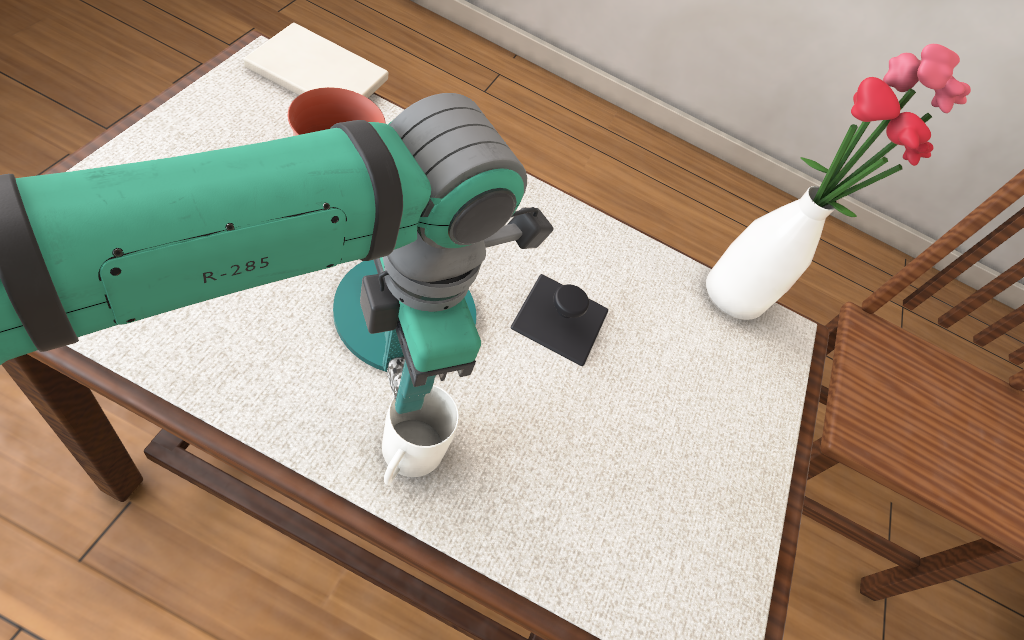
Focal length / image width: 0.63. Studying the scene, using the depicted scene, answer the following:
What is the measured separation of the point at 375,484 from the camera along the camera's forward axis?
70.1 centimetres

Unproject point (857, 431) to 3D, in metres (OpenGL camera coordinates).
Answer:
(0.686, -0.221, -1.289)

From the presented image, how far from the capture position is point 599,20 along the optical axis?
7.527 feet

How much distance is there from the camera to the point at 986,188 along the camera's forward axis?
2.17 metres

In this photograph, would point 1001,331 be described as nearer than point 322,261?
No

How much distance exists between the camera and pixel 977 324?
2299 mm

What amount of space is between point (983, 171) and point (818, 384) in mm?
1715

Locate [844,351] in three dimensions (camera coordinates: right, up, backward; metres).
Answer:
(0.719, -0.068, -1.404)

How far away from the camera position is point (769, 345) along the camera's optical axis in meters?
0.96

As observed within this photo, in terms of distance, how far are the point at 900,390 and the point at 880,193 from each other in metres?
1.23

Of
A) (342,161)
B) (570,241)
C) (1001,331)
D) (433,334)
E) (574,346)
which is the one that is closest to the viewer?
(342,161)

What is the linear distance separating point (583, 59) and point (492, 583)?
2.16 meters

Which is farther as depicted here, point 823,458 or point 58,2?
point 58,2

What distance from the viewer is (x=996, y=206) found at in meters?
1.20

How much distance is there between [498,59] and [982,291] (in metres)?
1.76

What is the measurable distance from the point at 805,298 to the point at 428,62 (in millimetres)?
1539

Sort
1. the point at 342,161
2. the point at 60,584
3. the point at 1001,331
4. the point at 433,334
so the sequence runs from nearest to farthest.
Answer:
1. the point at 342,161
2. the point at 433,334
3. the point at 60,584
4. the point at 1001,331

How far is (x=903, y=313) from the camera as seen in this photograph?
2231mm

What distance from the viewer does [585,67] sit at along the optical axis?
240.5 centimetres

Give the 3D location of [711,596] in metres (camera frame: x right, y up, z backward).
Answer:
(0.224, -0.310, -0.728)

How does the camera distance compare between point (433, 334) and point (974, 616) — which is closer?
point (433, 334)

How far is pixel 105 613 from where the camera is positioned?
1.20 meters

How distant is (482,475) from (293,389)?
236 mm
